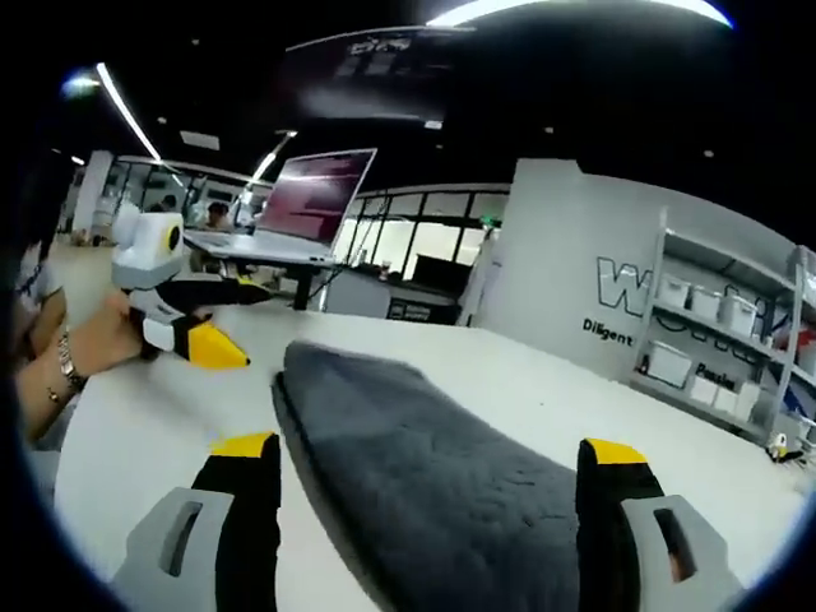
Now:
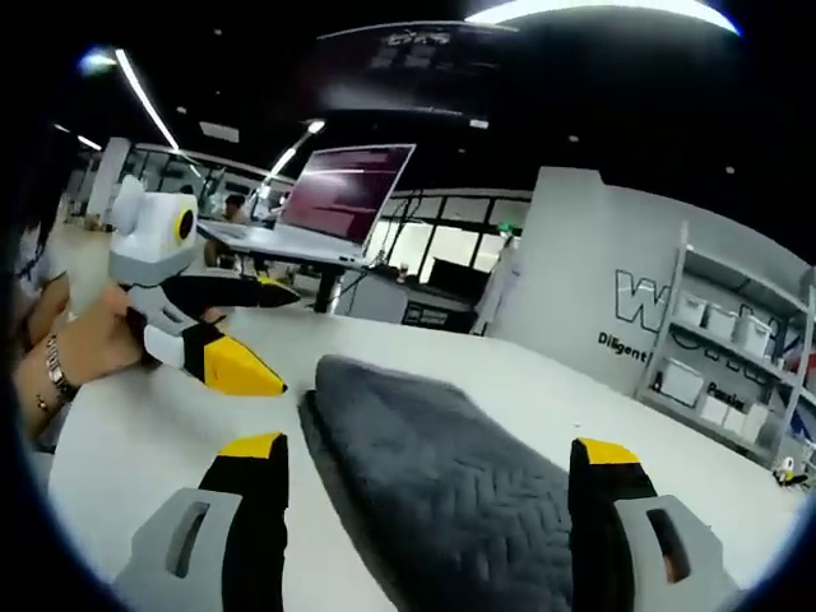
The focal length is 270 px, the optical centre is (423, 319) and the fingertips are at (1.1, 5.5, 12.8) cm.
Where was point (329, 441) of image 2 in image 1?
[298, 420]
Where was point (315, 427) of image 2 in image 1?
[285, 405]
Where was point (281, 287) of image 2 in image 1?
[257, 286]
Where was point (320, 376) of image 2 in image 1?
[289, 359]
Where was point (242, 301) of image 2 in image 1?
[224, 300]
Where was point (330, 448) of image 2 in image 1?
[300, 426]
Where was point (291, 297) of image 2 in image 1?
[266, 295]
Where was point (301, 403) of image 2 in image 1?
[273, 383]
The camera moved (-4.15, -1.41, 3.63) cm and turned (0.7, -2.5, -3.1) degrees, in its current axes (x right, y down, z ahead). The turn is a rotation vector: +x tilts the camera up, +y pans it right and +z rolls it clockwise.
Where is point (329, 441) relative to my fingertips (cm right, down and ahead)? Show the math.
Match in image 1: (298, 420)
Lens distortion: too large to triangulate
Estimated depth ≈ 16.7 cm
Right of the camera ≈ -6.6 cm
Down from the camera ≈ 8.6 cm
From the fingertips = (right, down, depth) − fingertips = (-6.6, 8.6, 16.7) − (1.1, 5.5, 12.8) = (-7.7, 3.1, 3.9) cm
Between the fingers? no
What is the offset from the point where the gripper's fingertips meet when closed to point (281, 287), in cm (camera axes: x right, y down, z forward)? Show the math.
Match in image 1: (257, 286)
Lens distortion: too large to triangulate
Estimated depth ≈ 24.8 cm
Right of the camera ≈ -14.7 cm
Down from the camera ≈ -3.3 cm
From the fingertips = (right, down, depth) − fingertips = (-14.7, -3.3, 24.8) − (1.1, 5.5, 12.8) = (-15.8, -8.8, 12.0) cm
Between the fingers? no
